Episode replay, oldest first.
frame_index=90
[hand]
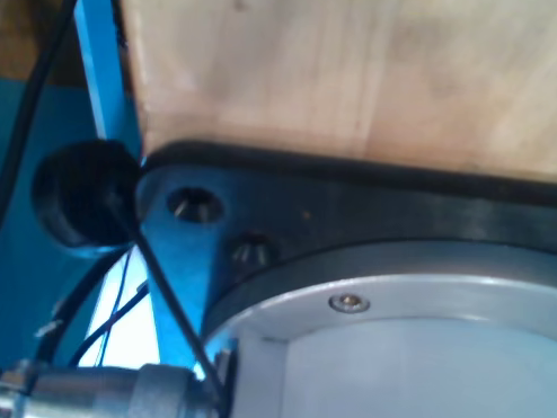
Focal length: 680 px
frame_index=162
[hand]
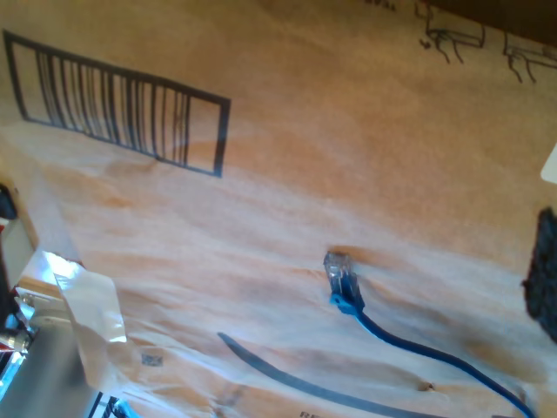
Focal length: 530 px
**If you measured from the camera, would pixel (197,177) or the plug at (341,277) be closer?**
Pixel (197,177).

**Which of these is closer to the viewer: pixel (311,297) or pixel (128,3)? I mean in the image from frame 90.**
Pixel (128,3).

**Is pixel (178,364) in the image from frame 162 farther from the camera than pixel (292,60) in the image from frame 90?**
Yep.

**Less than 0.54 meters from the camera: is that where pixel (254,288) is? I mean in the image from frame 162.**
Yep.

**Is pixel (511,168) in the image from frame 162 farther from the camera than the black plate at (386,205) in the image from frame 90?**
Yep.

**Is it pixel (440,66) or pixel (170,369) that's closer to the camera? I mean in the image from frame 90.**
Pixel (440,66).

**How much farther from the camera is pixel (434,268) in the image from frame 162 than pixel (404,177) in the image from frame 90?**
0.110 meters.

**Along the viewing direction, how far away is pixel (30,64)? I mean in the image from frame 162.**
0.175 meters.

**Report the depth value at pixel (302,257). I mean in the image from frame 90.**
0.136 meters.

